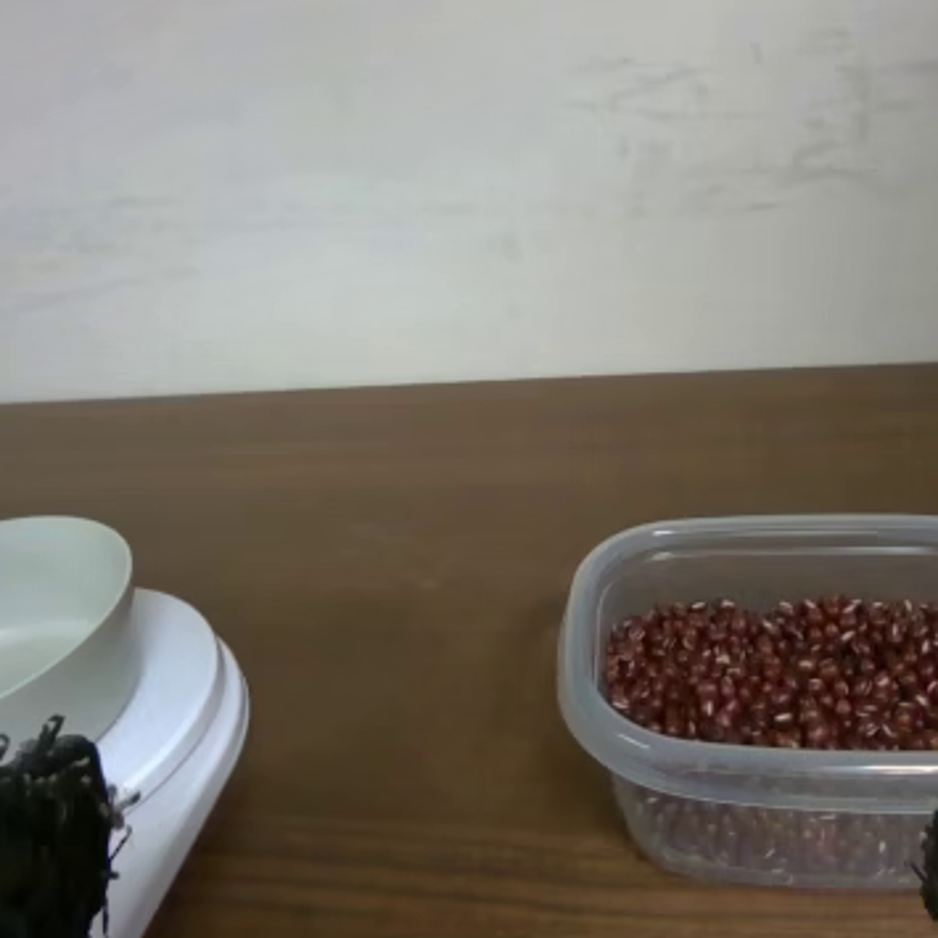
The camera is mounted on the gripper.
- What forward distance along the gripper's pointing direction separates the fingertips from the scale seen at x=173, y=741?
- That'd be 15.4 cm.
- Should the hand be moved left or right to match up with the scale seen at x=173, y=741?
- Left, judging by the image.
